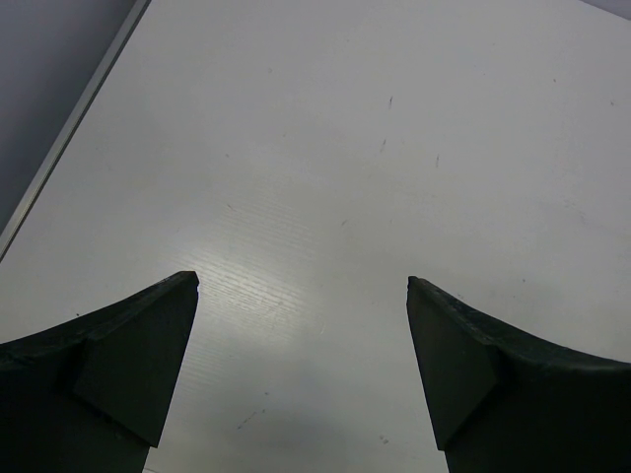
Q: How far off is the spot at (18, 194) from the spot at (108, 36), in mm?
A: 202 mm.
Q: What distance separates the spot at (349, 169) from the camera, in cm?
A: 41.5 cm.
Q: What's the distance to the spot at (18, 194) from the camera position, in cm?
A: 38.6 cm.
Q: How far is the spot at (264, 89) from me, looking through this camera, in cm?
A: 42.5 cm.
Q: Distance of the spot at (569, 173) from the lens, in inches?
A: 17.8 in.
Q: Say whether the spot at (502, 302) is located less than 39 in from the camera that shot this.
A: Yes.
